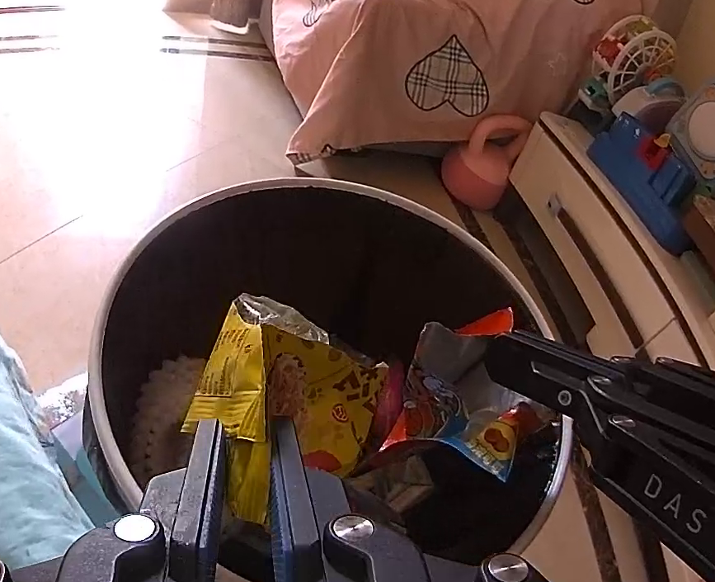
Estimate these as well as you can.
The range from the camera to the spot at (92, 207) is 92 centimeters.
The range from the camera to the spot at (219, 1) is 168 centimeters.
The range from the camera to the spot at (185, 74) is 142 centimeters.
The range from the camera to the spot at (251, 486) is 11 centimeters.
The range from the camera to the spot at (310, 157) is 110 centimeters.
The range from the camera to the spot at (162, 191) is 101 centimeters.
